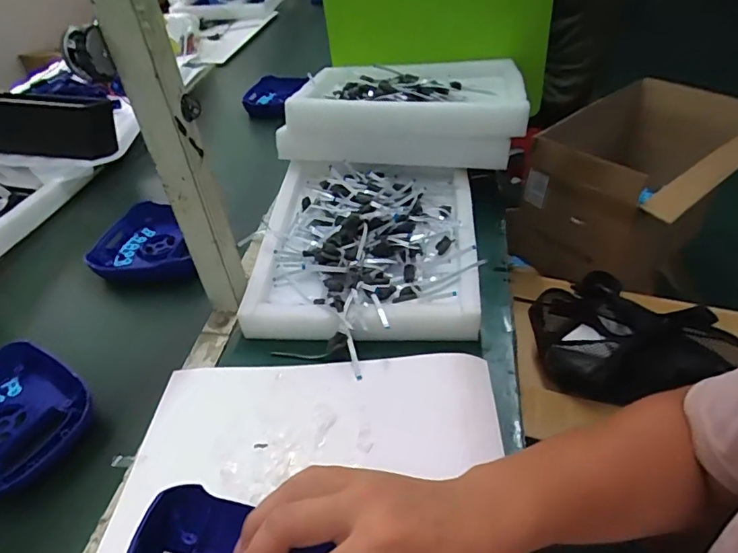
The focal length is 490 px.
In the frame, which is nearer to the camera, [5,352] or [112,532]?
[112,532]

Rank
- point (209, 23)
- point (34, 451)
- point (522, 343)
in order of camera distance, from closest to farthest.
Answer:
point (34, 451)
point (522, 343)
point (209, 23)

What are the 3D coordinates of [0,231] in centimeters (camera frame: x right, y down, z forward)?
(-56.7, -7.0, 75.8)

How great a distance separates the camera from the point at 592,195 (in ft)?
3.611

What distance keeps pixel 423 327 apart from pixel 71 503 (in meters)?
0.436

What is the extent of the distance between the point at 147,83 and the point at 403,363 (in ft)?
1.227

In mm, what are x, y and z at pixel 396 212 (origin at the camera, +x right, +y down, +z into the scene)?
(35, -82, 630)

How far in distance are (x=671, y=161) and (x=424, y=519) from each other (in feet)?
4.564

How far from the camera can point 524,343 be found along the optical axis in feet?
2.549

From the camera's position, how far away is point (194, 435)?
0.510 meters

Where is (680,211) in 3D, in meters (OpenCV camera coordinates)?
(0.687, -0.143, 1.087)

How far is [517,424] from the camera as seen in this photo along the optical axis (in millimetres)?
487

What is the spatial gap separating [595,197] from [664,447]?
33.20 inches

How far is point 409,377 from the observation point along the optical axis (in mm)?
530

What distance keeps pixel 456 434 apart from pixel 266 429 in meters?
0.193

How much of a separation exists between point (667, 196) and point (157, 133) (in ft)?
3.472

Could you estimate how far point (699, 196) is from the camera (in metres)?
1.095

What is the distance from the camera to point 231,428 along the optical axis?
51.4 cm

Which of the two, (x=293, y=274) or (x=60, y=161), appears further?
(x=60, y=161)

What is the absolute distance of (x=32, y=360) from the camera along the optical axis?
22.95 inches

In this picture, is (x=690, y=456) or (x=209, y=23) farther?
(x=209, y=23)

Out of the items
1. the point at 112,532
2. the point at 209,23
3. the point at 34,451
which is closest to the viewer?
the point at 112,532

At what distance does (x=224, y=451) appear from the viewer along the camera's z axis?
19.54 inches
